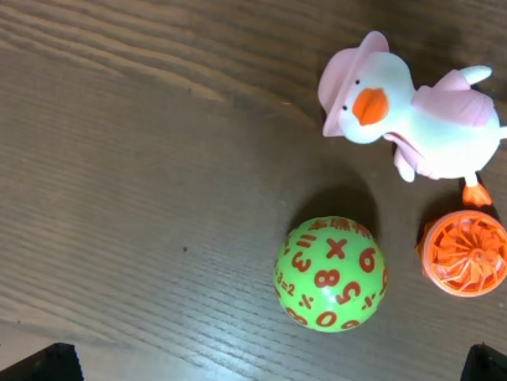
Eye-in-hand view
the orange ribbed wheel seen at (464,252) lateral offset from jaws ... right by 11.9 cm
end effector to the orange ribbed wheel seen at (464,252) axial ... 13.5 cm
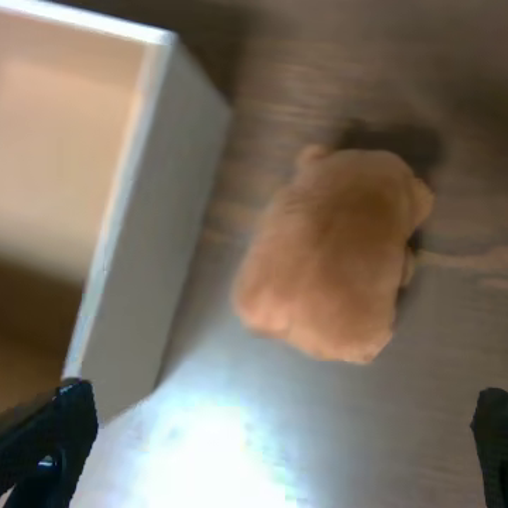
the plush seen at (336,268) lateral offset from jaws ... right by 2.3 cm
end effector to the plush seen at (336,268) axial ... 10.4 cm
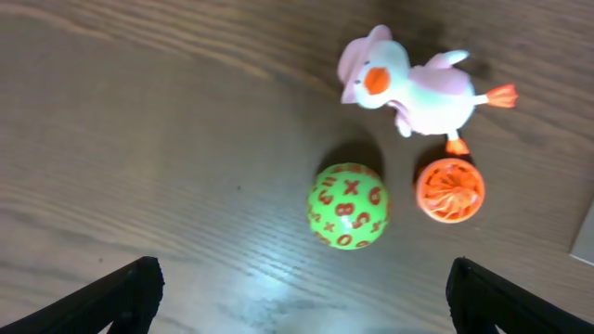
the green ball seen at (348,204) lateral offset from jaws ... right by 3.4 cm
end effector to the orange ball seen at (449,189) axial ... 13.4 cm
